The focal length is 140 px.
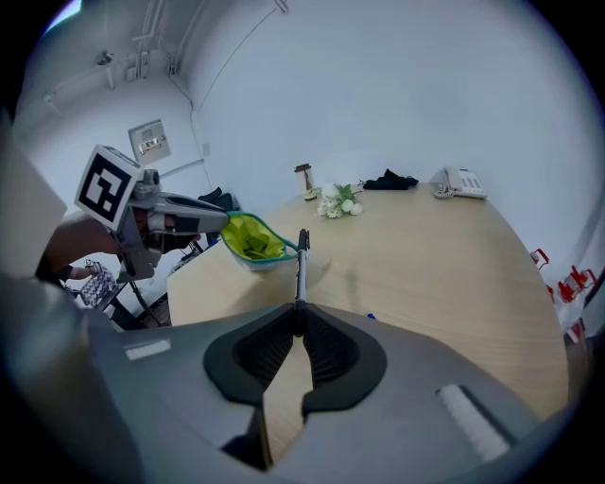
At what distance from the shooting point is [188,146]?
4.994ft

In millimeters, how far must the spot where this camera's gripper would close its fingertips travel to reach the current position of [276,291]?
184

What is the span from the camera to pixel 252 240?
0.772 ft

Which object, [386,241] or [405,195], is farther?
[405,195]

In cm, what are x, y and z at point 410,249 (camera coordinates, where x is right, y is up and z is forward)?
(23.1, -2.6, 26.4)

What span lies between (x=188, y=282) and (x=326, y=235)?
18.34 inches

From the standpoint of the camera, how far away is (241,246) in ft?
0.737

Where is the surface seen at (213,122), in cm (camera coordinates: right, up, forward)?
(-106.6, 136.8, 126.4)

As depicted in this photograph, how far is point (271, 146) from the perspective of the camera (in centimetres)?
101.6

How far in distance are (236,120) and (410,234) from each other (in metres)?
1.602

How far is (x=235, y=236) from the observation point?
0.217m

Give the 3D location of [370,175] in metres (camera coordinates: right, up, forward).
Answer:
(0.381, 0.349, 0.730)

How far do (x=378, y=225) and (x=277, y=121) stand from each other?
102.1cm

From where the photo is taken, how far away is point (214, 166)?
1.723 metres

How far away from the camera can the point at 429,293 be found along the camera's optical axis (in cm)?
17.2

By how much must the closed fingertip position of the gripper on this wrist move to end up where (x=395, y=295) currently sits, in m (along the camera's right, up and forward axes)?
(0.154, -0.039, 0.088)

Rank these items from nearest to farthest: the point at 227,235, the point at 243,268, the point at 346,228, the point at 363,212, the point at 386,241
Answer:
the point at 227,235 < the point at 386,241 < the point at 243,268 < the point at 346,228 < the point at 363,212

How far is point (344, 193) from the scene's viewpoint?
469mm

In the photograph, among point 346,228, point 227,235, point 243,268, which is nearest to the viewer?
point 227,235

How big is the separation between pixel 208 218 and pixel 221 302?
21.2cm

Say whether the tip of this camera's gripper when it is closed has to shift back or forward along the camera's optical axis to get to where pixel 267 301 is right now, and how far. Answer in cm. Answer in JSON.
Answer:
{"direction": "forward", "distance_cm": 15.1}

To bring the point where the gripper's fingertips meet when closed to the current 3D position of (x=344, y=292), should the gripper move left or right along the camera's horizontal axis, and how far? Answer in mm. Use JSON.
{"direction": "right", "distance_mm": 79}

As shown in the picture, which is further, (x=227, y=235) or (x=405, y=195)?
(x=405, y=195)

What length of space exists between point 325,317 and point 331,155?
92.0 cm

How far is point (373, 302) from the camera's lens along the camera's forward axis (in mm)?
197

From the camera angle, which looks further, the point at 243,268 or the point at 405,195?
the point at 405,195

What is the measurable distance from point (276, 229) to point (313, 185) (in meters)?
0.340
